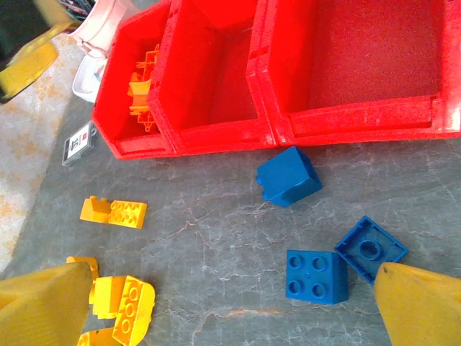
how far till the fingertips are even with the bins seen at (346, 119) Answer: 5 inches
Sideways adjustment for the bins seen at (346, 119)? Answer: right 3 inches
wrist view, fingers at the bins seen at (346, 119), up or down? Answer: up
